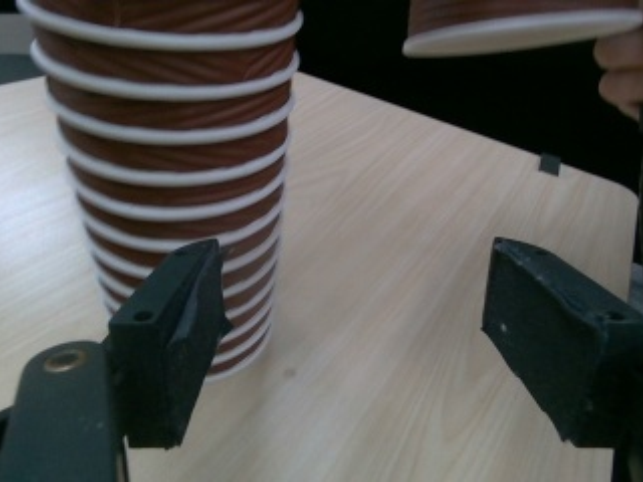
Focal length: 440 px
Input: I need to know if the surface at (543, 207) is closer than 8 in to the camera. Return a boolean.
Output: False
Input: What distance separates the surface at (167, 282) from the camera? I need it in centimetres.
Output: Approx. 8.1 cm.
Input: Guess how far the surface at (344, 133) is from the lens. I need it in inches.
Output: Approx. 18.0 in.
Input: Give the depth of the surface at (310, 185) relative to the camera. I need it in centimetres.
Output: Approx. 37.1 cm.
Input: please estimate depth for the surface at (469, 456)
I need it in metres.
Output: Approx. 0.205 m.
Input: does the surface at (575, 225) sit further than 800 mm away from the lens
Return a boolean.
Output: False
